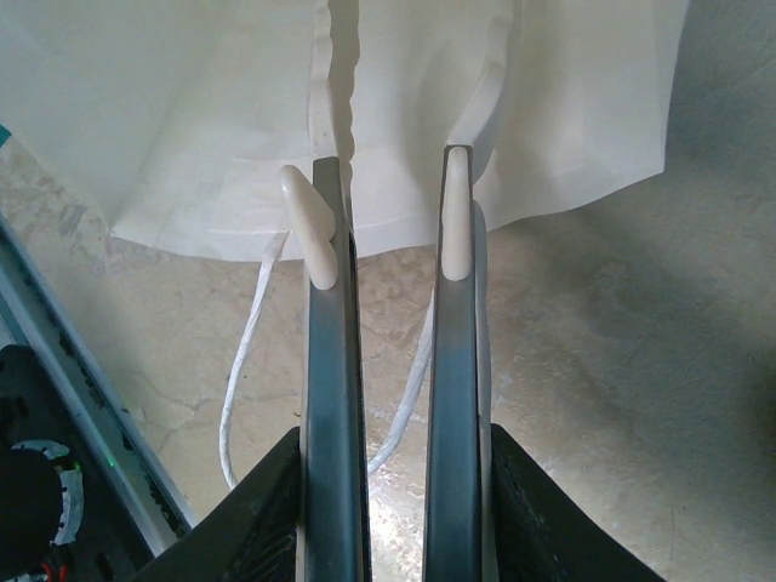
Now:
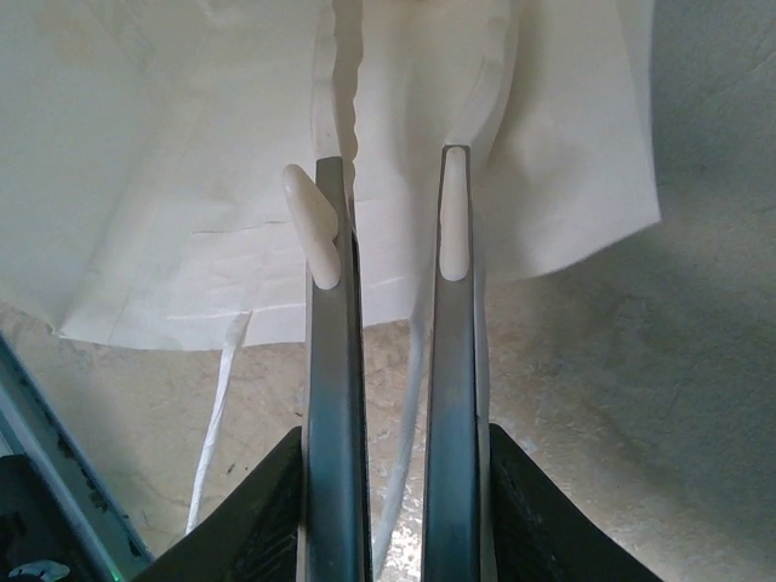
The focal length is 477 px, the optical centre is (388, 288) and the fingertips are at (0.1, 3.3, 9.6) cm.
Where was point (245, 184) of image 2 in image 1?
[286, 117]
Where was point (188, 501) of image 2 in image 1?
[188, 401]
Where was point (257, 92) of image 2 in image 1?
[296, 29]
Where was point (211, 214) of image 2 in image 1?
[252, 141]
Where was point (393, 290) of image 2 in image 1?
[401, 230]
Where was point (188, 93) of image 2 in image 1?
[234, 26]
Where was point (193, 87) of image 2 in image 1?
[238, 21]
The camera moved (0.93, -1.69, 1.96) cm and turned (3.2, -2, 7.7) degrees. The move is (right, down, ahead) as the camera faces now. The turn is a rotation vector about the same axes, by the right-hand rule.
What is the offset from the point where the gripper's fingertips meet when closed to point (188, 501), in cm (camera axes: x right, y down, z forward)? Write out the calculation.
Match in image 1: (188, 401)
Lens distortion: small
Without the rotation = (188, 401) rotated by (-3.2, 2, -7.7) degrees = (223, 453)
Shift in y = 453 − 501 = -48 px
Pixels from centre = 453 − 288 = 165 px
Depth = (focal length × move down − pixels from centre × move ahead) ÷ shift = (477 × (-1.69) − 165 × 1.96) ÷ (-48) = (-806.13 − 323.4) ÷ (-48) = -1129.53 ÷ (-48) = 23.5 cm
Right of the camera ≈ -10.0 cm
Down from the camera ≈ 10.6 cm
Offset = (right, down, depth) − fingertips = (-10.0, 10.6, 23.5) − (0.1, 3.3, 9.6) = (-10.1, 7.3, 13.9) cm
Between the fingers? no
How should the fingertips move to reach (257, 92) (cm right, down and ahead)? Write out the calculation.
Match in image 1: (296, 29)
Lens distortion: small
Without the rotation = (296, 29) rotated by (-3.2, 2, -7.7) degrees = (284, 77)
Shift in x = 284 − 257 = 27 px
Pixels from centre = 284 − 388 = -104 px
Depth = (focal length × move right − pixels from centre × move ahead) ÷ shift = (477 × 0.93 − (-104) × 1.96) ÷ 27 = (443.61 − (-203.84)) ÷ 27 = 647.45 ÷ 27 = 24.0 cm
Right of the camera = (x − centre x) × depth ÷ focal length = (257 − 388) × 24.0 ÷ 477 = -6.6 cm
Down from the camera = (y − centre y) × depth ÷ focal length = (92 − 288) × 24.0 ÷ 477 = -9.9 cm
Offset = (right, down, depth) − fingertips = (-6.6, -9.9, 24.0) − (0.1, 3.3, 9.6) = (-6.7, -13.2, 14.4) cm
Between the fingers? no
